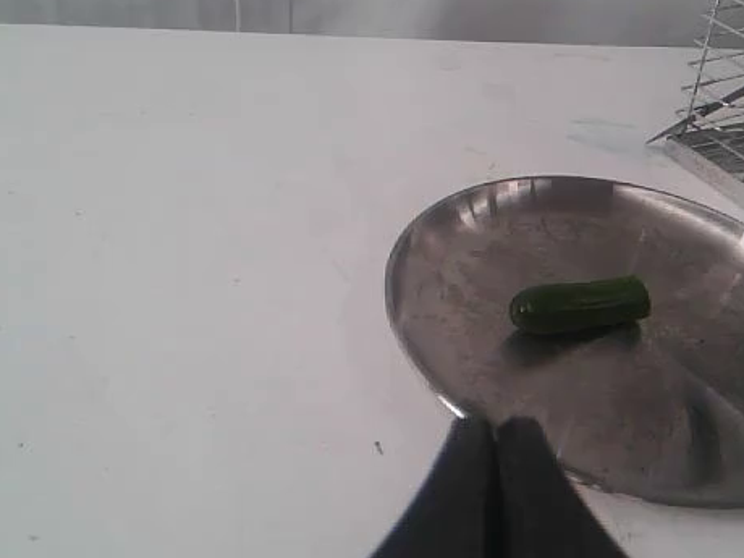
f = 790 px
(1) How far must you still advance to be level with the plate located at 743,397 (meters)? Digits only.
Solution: 0.240
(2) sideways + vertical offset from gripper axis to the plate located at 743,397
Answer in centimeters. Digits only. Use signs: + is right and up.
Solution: 12.4, -12.6
